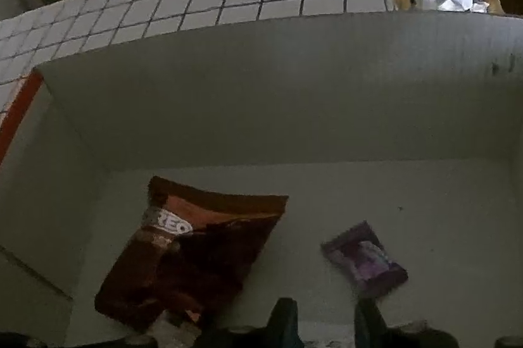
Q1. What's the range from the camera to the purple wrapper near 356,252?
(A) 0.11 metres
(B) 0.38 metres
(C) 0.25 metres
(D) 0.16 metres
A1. C

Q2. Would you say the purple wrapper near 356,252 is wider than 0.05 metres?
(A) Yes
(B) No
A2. B

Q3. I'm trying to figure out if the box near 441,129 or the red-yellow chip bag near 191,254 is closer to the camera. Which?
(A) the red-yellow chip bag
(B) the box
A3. A

